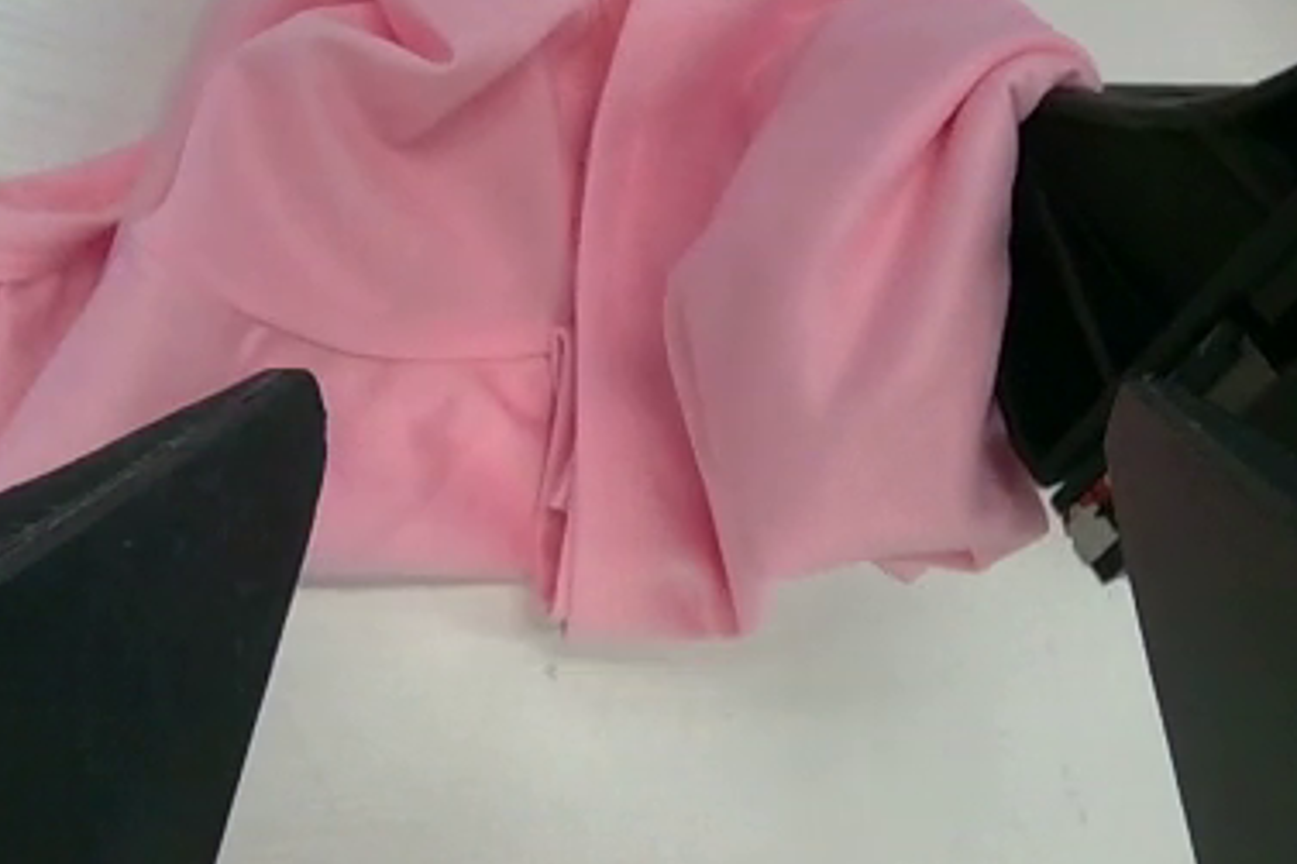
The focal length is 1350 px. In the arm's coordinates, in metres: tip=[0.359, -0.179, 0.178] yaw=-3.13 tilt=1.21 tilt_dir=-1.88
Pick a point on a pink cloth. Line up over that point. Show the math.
Pink cloth: at (596, 160)
Going straight down, the gripper lands at: (231, 457)
Error right in the image ≈ 0.068 m
Error up in the image ≈ 0.069 m
Image right, in the arm's axes = (cos(yaw), sin(yaw)) = (cos(-3.13), sin(-3.13)) = (-1.000, -0.012)
Image up, in the arm's axes = (-sin(yaw), cos(yaw)) = (0.012, -1.000)
Move = error right × image right + error up × image up = 0.068 × (-1.000, -0.012) + 0.069 × (0.012, -1.000) = (-0.067, -0.070) m
Goal = tip + move = (0.359, -0.179) + (-0.067, -0.070) = (0.292, -0.249) m
Length of the move = √((-0.067)² + (-0.070)²) = 0.097 m
Lined up before moving (within 0.02 m)? 0.097 ≥ 0.02, so no
